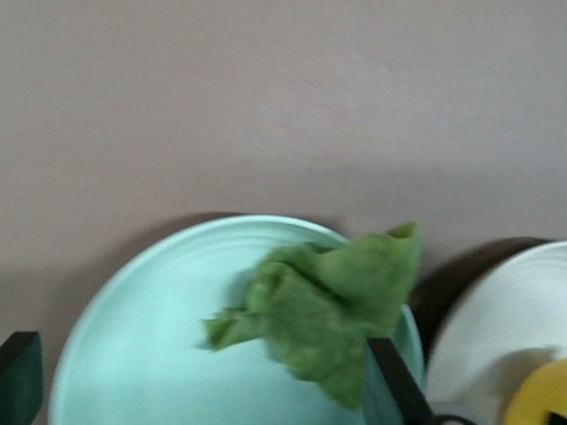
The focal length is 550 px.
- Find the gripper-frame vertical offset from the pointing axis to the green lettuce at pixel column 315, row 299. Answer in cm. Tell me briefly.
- It's 2.4 cm down.
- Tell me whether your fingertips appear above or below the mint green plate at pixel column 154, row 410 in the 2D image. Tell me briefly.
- The fingertips appear above the mint green plate at pixel column 154, row 410 in the 2D image.
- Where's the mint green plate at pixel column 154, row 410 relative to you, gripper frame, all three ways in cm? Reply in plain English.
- Estimate: 3.5 cm to the left, 8.4 cm down and 11.9 cm forward.
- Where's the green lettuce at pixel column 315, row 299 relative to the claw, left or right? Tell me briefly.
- Pretty sure it's right.
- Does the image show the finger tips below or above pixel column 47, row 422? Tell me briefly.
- In the image, the finger tips are above pixel column 47, row 422.
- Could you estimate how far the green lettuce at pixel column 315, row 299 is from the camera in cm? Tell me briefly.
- 28.7 cm or so.
